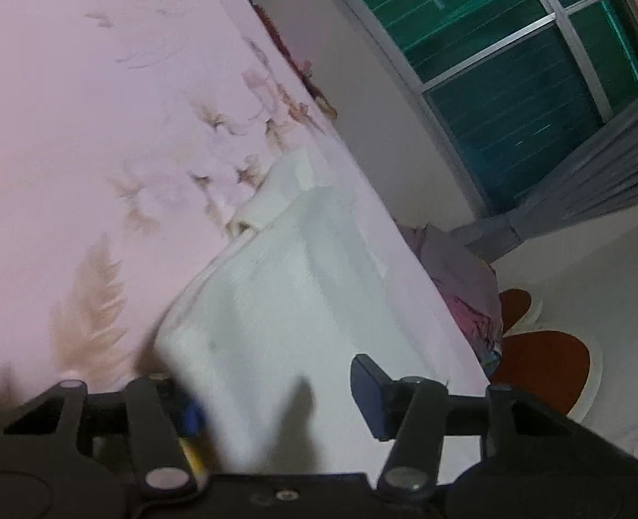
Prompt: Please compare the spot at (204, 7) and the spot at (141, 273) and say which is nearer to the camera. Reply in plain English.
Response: The spot at (141, 273) is the nearer one.

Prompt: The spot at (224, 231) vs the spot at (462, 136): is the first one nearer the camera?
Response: yes

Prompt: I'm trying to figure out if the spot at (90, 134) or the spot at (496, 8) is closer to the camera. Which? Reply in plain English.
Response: Looks like the spot at (90, 134).

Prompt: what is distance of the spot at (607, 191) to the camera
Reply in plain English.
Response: 168.9 cm from the camera.

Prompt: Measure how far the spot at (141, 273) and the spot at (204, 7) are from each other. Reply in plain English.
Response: They're about 29.1 cm apart.

